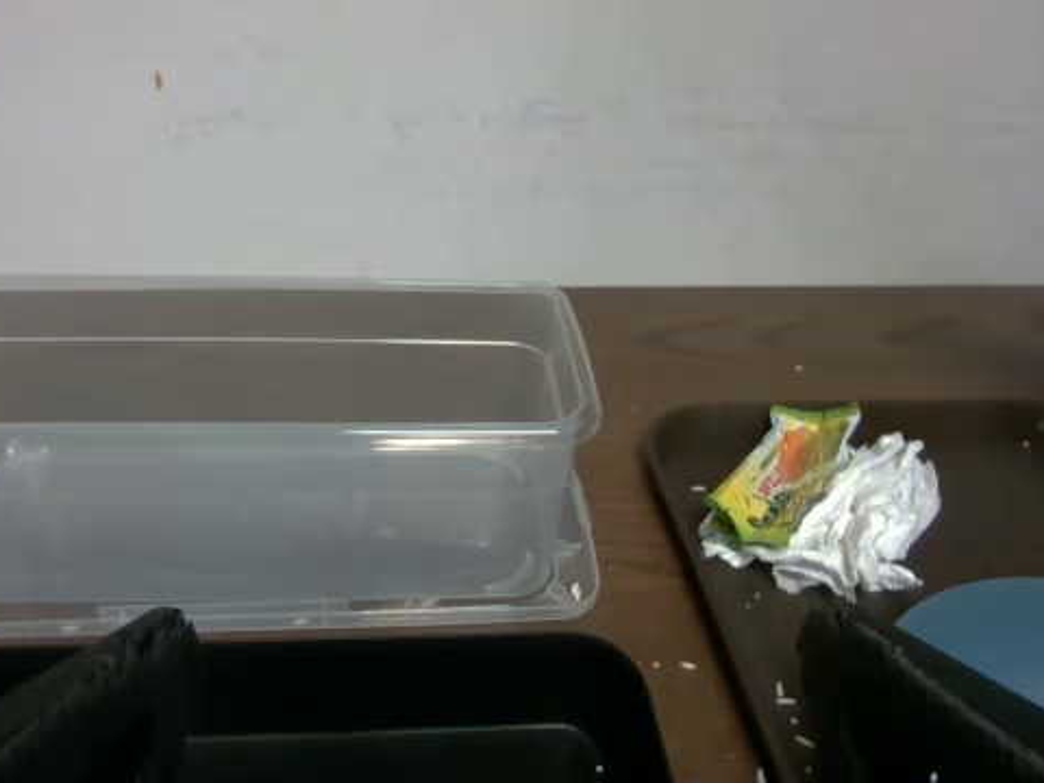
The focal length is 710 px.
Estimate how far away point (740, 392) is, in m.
0.47
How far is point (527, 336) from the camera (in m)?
0.36
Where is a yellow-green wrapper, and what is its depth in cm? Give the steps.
Pixel: (779, 466)
Endpoints: (757, 445), (821, 490)
Size in the image = sqrt((821 - 757)^2 + (490 - 445)^2) = 78 px
Real size ≈ 3.8 cm
Depth = focal length * real size / size in the image = 710 * 3.8 / 78 = 34.6 cm
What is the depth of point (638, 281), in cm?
62.1
